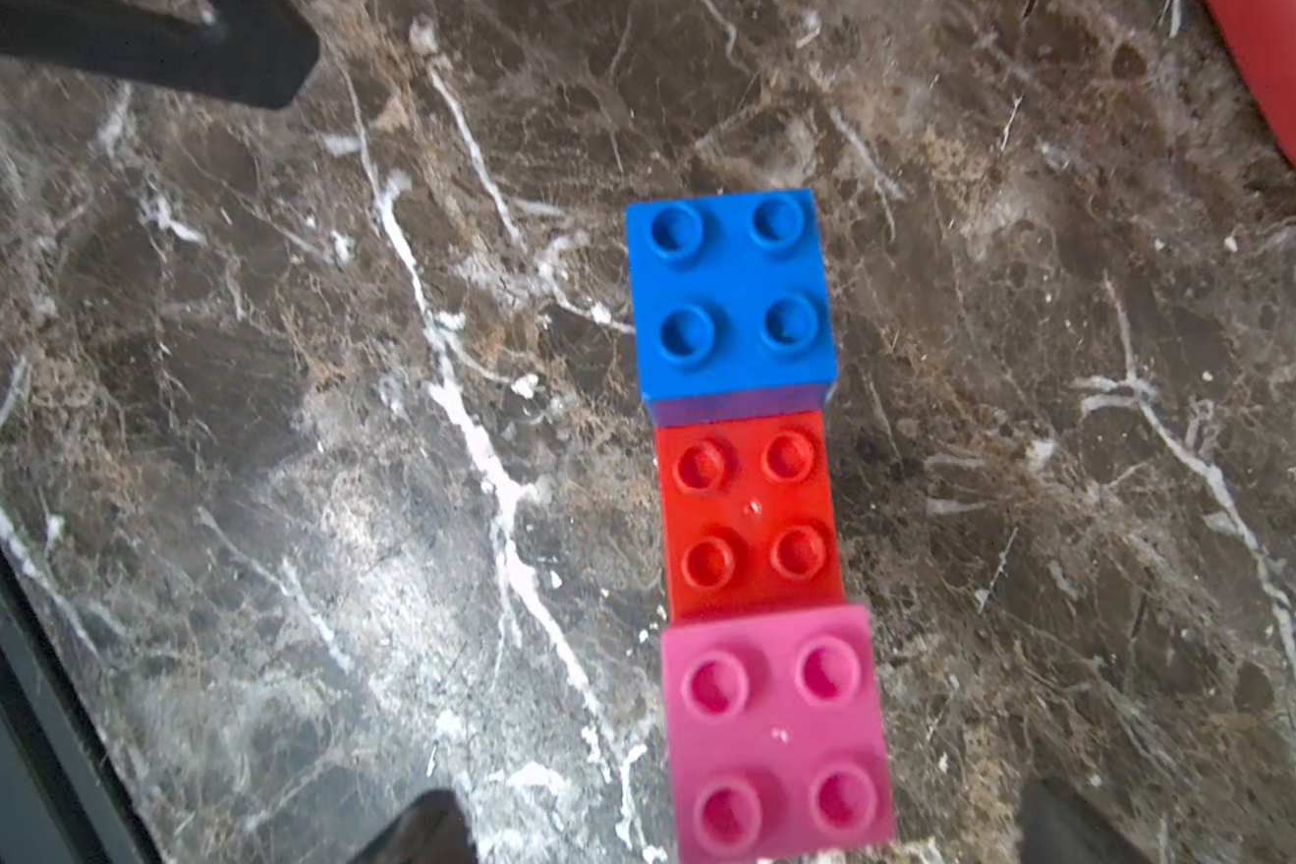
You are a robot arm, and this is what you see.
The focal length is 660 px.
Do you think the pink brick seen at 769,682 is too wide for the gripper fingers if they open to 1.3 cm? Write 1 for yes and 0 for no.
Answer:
1
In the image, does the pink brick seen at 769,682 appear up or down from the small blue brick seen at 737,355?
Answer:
Down.
